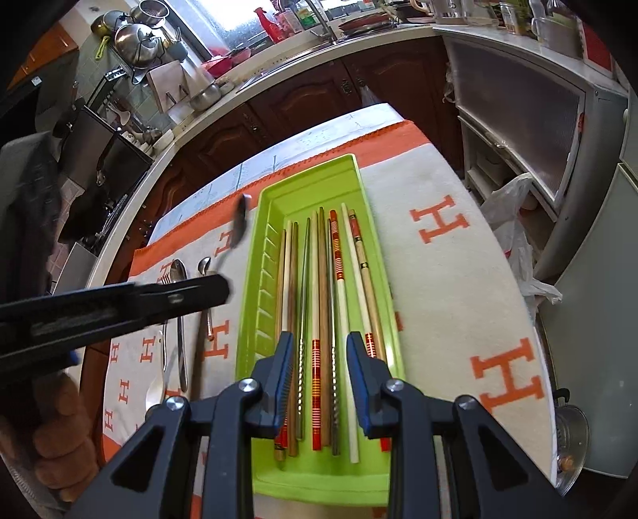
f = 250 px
Find how much deeper the point at 391,198 is than the point at 307,424 in this image. [inches]
3.0in
Find how much deeper the point at 181,127 is than the point at 154,403 in this image. [inches]
23.4in
Find how much deeper the point at 497,178 is than the point at 252,388 in this image. [inches]
22.2in
Give me the depth of the point at 229,320. [inches]
9.6in
